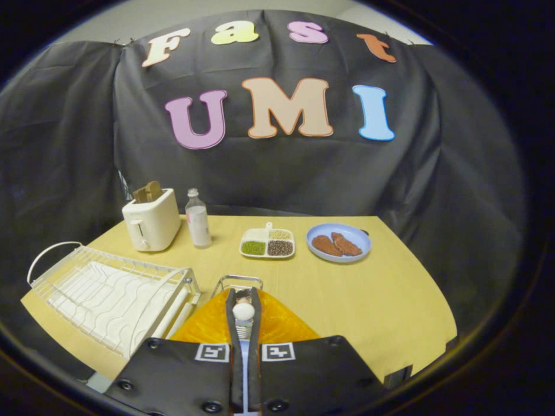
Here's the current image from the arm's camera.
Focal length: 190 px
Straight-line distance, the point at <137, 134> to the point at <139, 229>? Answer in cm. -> About 63.1 cm, straight-line.
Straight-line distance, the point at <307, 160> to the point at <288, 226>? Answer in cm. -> About 31.0 cm, straight-line.
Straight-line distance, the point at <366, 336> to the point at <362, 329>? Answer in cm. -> About 2.1 cm, straight-line.
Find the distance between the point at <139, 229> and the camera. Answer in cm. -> I'd estimate 43.3 cm.
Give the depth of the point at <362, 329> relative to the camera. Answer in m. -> Roughly 0.270 m.
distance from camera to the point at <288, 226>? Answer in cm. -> 63.1 cm, roughly.
